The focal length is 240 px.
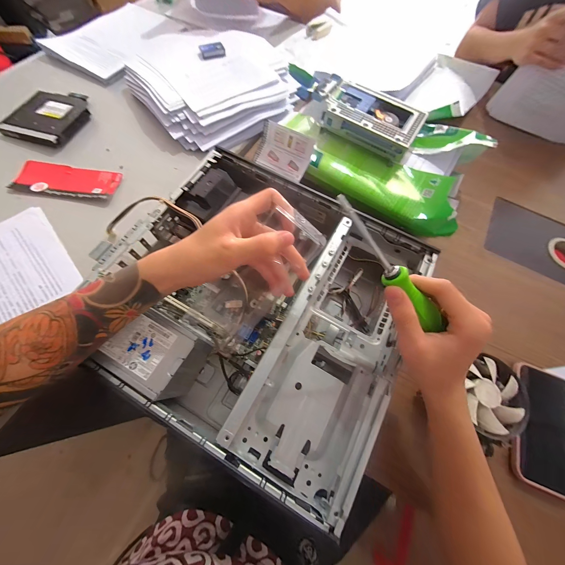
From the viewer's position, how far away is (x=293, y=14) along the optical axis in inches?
28.80

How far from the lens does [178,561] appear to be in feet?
0.82

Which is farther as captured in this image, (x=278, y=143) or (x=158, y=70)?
(x=158, y=70)

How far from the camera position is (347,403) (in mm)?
277

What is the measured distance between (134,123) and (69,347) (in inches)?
20.97

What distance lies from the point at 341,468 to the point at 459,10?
1720mm

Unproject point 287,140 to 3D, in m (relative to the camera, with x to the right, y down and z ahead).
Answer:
(0.010, -0.259, 0.434)

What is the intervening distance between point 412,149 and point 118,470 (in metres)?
1.47

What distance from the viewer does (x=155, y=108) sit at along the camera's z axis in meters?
0.48

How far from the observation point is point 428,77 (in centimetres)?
67.0

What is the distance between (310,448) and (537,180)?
2.791 feet

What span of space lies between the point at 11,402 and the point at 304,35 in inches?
40.57

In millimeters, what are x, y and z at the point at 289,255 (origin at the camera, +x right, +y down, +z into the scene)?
(7, -28, 246)

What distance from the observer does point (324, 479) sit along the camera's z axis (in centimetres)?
24.8

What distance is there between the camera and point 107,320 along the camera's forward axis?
8.65 inches

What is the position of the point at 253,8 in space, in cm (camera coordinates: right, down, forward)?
(-8.8, -82.2, 71.2)

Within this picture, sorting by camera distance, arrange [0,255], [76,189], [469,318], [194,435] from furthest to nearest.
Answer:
[76,189], [0,255], [194,435], [469,318]

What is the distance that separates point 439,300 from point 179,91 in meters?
0.60

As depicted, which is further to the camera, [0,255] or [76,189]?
[76,189]

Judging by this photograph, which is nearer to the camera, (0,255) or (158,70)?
(0,255)

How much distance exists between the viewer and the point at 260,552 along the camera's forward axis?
14.36 inches

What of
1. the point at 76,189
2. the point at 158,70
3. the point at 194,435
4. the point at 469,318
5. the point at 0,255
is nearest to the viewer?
the point at 469,318

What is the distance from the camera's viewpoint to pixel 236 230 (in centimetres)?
22.0
